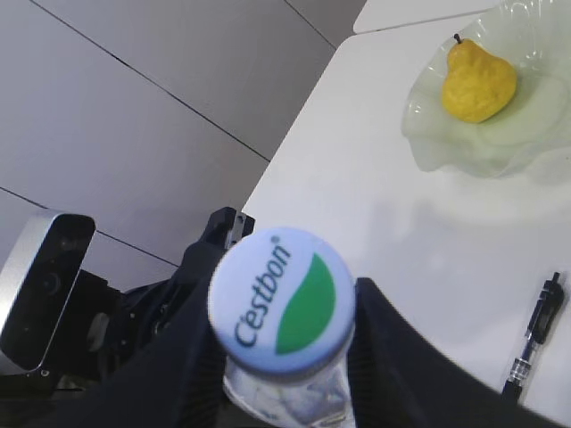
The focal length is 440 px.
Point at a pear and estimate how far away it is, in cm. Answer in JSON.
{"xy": [478, 85], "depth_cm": 45.6}
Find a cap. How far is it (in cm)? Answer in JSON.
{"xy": [285, 300], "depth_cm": 9.3}
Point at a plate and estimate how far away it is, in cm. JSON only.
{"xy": [446, 148], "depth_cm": 48.0}
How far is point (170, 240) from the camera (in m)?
1.32
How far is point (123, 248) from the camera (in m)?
1.26
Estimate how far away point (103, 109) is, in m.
1.14
